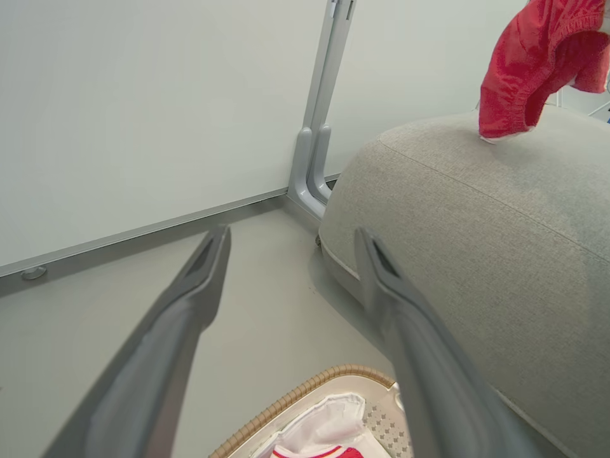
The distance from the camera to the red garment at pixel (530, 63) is 372 millimeters.
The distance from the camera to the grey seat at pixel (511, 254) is 354 millimeters.
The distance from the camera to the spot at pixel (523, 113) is 394 millimeters.
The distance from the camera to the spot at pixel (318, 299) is 586 millimeters.
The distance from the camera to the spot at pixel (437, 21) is 782 millimeters.
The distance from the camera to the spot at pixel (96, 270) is 509 millimeters.
